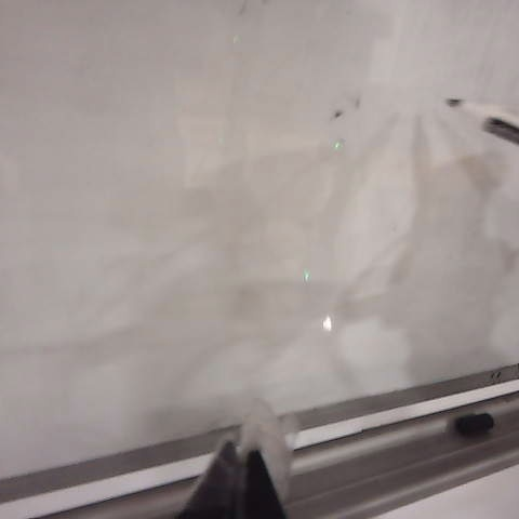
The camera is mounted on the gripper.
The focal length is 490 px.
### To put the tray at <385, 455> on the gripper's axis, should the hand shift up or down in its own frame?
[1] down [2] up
[1] down

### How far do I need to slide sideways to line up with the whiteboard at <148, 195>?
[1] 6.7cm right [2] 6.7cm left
[2] 6.7cm left

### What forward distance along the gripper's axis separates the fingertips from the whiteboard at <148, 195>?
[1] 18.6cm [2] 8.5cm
[1] 18.6cm

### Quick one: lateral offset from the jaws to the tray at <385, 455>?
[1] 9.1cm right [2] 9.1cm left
[1] 9.1cm right

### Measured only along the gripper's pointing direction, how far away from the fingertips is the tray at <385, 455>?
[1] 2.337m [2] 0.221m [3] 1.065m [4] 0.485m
[2] 0.221m

